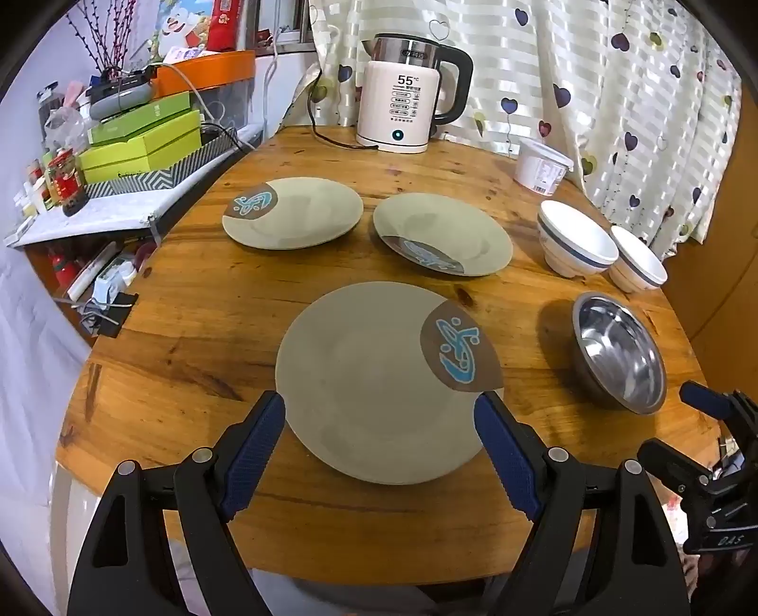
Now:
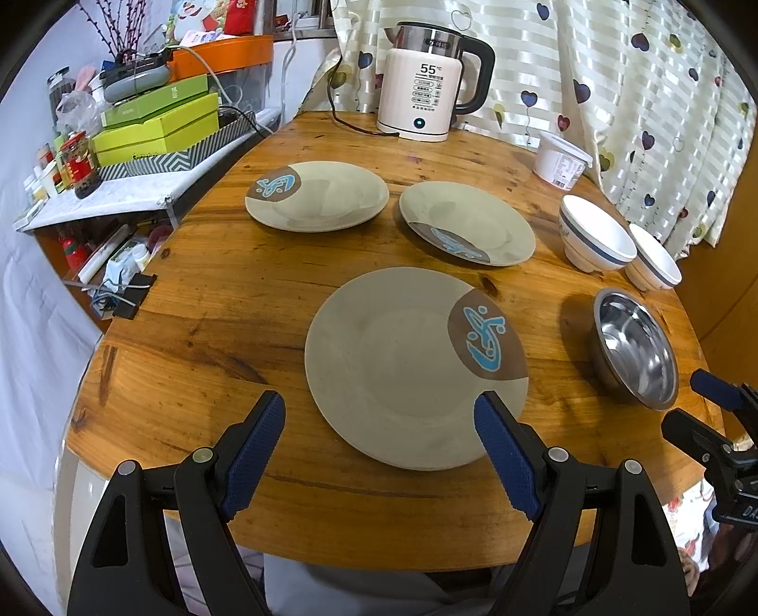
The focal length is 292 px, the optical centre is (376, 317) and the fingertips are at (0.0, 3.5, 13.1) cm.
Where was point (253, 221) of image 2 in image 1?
[229, 239]
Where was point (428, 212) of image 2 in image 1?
[403, 225]
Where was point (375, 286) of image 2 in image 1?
[347, 302]
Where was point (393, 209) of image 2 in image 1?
[368, 223]
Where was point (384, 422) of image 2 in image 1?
[355, 438]
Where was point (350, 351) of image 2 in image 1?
[321, 368]
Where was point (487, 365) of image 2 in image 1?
[460, 377]
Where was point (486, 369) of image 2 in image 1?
[459, 381]
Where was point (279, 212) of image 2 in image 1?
[256, 229]
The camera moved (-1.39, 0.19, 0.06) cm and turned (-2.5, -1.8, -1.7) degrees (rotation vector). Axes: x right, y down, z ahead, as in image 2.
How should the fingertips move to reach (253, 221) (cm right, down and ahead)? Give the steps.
Same point in image 1: (229, 239)
Lens distortion: too large to triangulate
Estimated depth ≈ 26.9 cm
Right of the camera ≈ -12.7 cm
Down from the camera ≈ -9.9 cm
From the fingertips = (right, down, depth) − fingertips = (-12.7, -9.9, 26.9) − (0.0, 3.5, 13.1) = (-12.7, -13.4, 13.8) cm
Between the fingers? no
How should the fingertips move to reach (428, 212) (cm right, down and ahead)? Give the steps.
Same point in image 1: (403, 225)
Lens distortion: too large to triangulate
Estimated depth ≈ 28.3 cm
Right of the camera ≈ 5.3 cm
Down from the camera ≈ -10.8 cm
From the fingertips = (right, down, depth) − fingertips = (5.3, -10.8, 28.3) − (0.0, 3.5, 13.1) = (5.3, -14.3, 15.2) cm
Between the fingers? no
